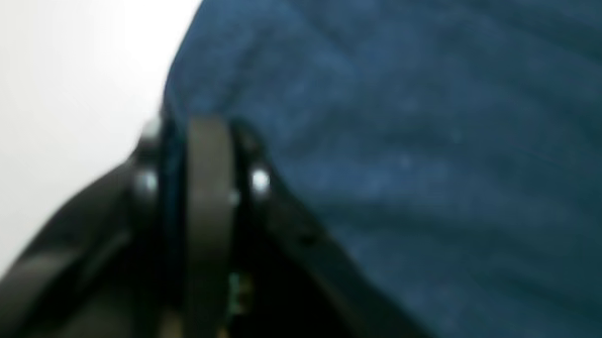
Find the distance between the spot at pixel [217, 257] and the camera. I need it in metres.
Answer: 0.097 m.
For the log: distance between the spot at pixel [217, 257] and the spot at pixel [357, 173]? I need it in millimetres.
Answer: 55 mm.
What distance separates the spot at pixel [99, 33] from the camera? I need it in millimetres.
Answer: 131 mm.
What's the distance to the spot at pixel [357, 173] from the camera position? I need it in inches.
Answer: 5.6 in.
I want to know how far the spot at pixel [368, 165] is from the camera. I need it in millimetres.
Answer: 143 mm.
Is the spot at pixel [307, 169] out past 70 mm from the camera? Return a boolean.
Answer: True
